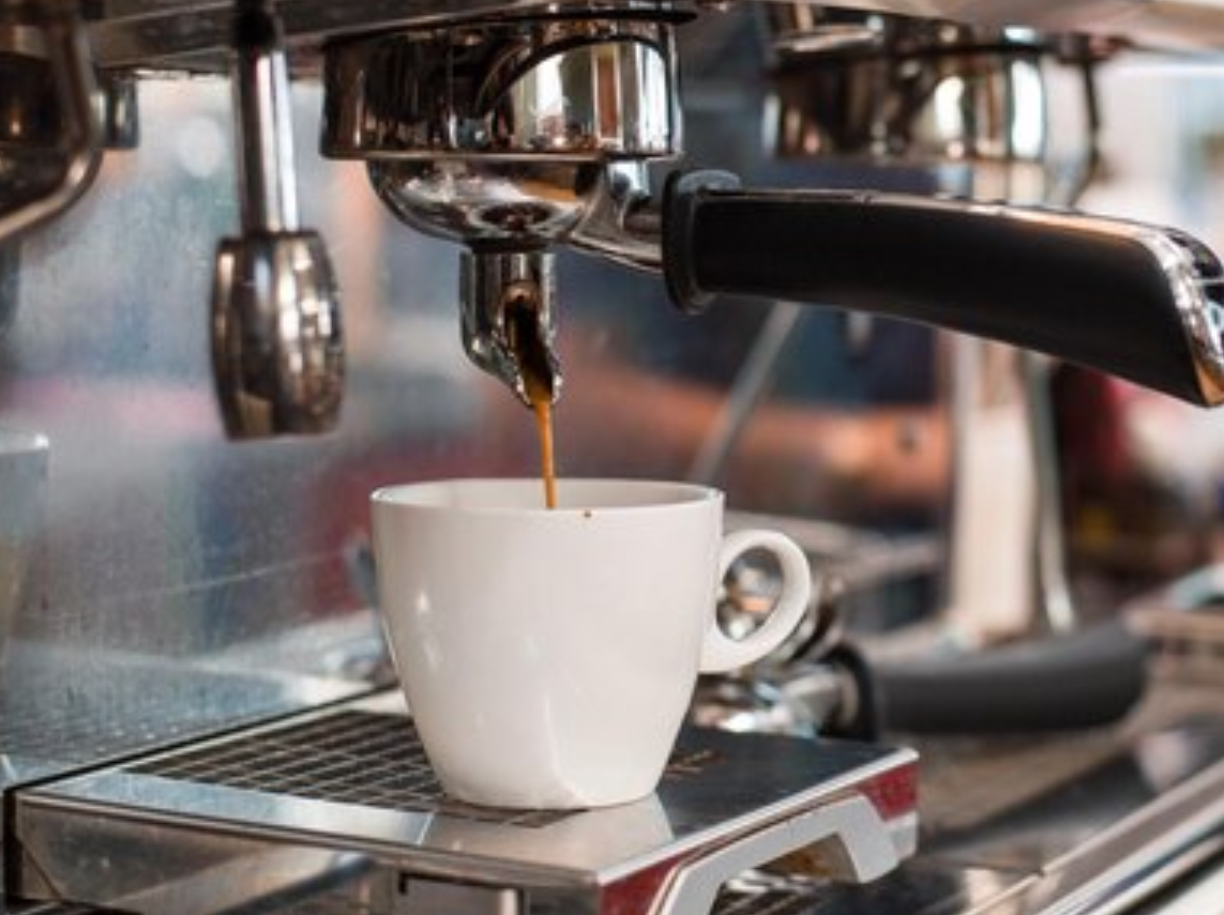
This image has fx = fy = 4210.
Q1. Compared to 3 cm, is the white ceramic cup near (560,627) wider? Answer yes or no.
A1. yes

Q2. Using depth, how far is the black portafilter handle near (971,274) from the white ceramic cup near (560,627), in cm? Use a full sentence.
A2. The estimated distance from the white ceramic cup near (560,627) to the black portafilter handle near (971,274) is 10.6 cm.

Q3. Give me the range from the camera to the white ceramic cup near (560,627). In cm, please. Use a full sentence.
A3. The white ceramic cup near (560,627) appears at a camera distance of 82.4 cm.

